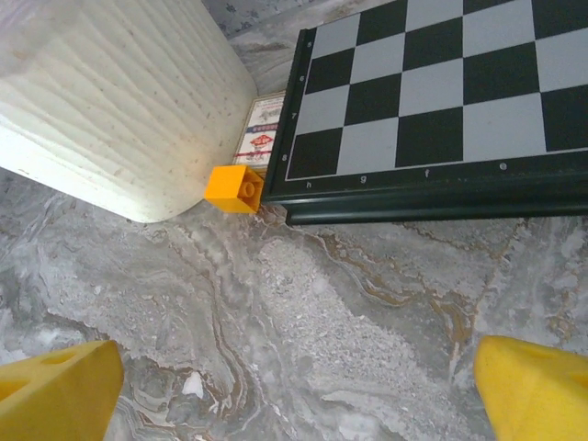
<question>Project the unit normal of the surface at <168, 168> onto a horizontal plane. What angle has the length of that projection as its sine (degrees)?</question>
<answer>83°</answer>
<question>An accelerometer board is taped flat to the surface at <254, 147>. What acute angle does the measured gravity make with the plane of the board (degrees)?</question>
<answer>89°</answer>
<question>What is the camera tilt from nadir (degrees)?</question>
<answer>38°</answer>
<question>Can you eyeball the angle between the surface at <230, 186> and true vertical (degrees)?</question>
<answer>87°</answer>
